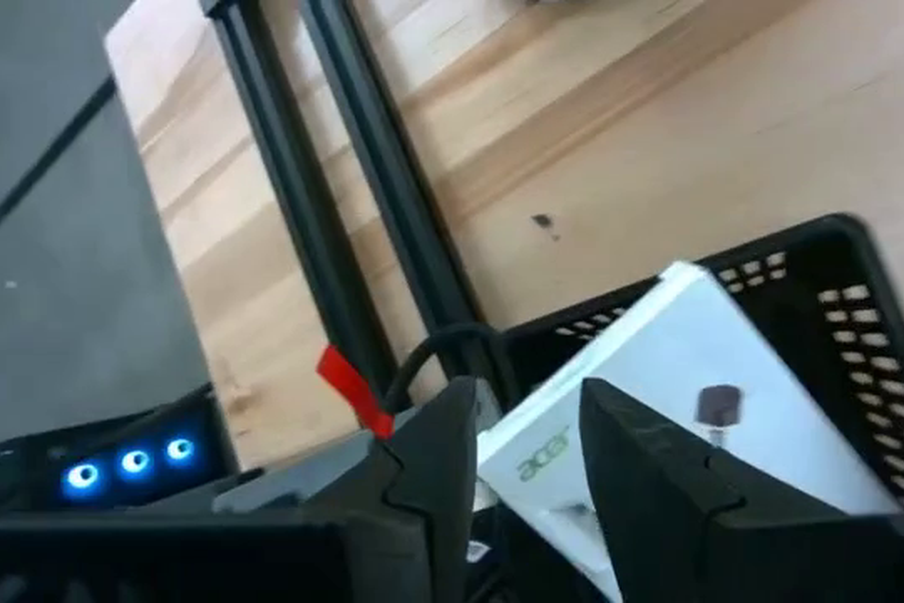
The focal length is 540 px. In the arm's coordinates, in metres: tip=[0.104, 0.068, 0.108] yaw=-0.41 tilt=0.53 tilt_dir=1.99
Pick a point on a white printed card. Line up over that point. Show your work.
White printed card: at (727, 426)
Spot straight below the gripper: (604, 363)
Offset right in the image: about 0.038 m
Offset up in the image: about -0.022 m
Image right, in the arm's axes = (cos(yaw), sin(yaw)) = (cos(-0.41), sin(-0.41)) = (0.917, -0.399)
Image up, in the arm's axes = (-sin(yaw), cos(yaw)) = (0.399, 0.917)
Move = offset right * image right + offset up * image up = 0.038 * (0.917, -0.399) + (-0.022) * (0.399, 0.917) = (0.026, -0.035) m
Target = tip + move = (0.104, 0.068) + (0.026, -0.035) = (0.130, 0.033) m
Distance to move = sqrt(0.026^2 + (-0.035)^2) = 0.044 m
Lined up already (within 0.02 m)? 0.044 >= 0.02, so no
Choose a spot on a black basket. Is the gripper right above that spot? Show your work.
Black basket: at (869, 362)
Spot straight below the gripper: (604, 363)
Offset right in the image: about 0.084 m
Offset up in the image: about 0.000 m
Image right, in the arm's axes = (cos(yaw), sin(yaw)) = (cos(-0.41), sin(-0.41)) = (0.917, -0.399)
Image up, in the arm's axes = (-sin(yaw), cos(yaw)) = (0.399, 0.917)
Move = offset right * image right + offset up * image up = 0.084 * (0.917, -0.399) + 0.000 * (0.399, 0.917) = (0.077, -0.034) m
Target = tip + move = (0.104, 0.068) + (0.077, -0.034) = (0.181, 0.034) m
Distance to move = sqrt(0.077^2 + (-0.034)^2) = 0.084 m
Lined up (within 0.02 m)? 0.084 >= 0.02, so no
